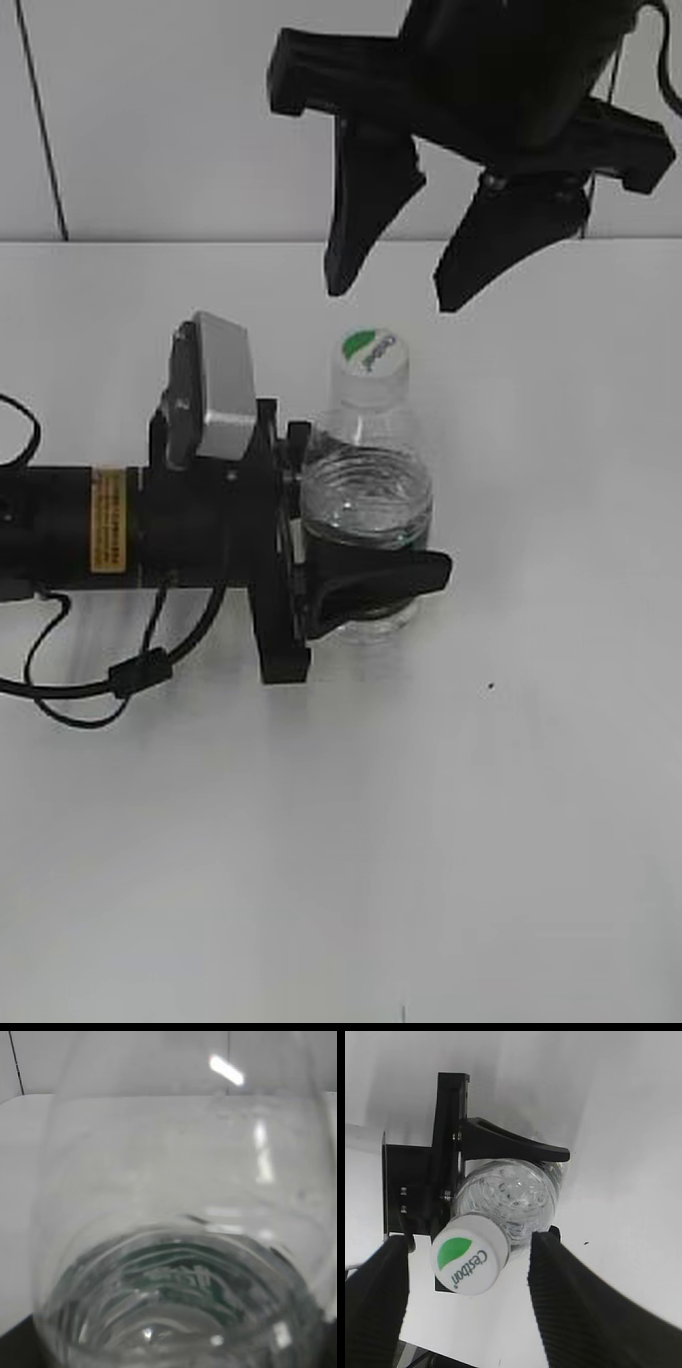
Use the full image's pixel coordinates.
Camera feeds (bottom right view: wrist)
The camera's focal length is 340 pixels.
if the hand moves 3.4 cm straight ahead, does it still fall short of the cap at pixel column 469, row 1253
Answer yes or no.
no
